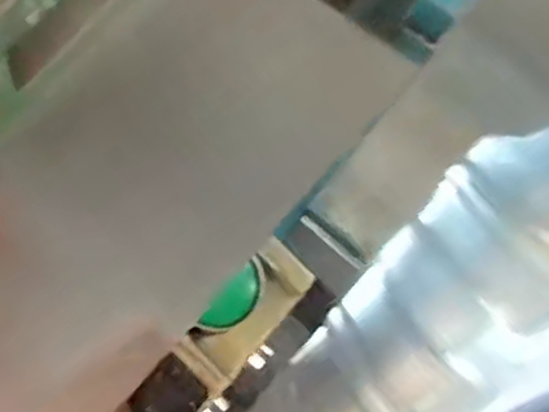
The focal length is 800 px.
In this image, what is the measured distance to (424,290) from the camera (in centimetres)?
41.3

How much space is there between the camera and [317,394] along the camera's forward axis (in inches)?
16.19

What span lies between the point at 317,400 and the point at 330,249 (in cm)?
70.1

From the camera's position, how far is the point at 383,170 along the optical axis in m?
1.226

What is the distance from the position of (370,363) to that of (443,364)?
0.033 metres

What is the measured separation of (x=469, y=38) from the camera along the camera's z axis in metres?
1.204

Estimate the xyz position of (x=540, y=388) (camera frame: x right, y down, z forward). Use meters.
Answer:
(0.116, 0.083, 0.379)

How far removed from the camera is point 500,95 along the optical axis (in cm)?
120.9

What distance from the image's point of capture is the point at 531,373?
0.380 metres

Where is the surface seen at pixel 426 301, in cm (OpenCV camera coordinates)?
(7.2, 4.8, 40.8)

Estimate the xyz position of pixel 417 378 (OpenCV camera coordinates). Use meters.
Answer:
(0.065, 0.082, 0.389)

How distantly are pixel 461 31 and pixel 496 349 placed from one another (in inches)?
34.73

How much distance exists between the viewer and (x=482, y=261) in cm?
40.3

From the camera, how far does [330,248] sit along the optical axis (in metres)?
1.109

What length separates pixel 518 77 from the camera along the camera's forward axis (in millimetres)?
1227
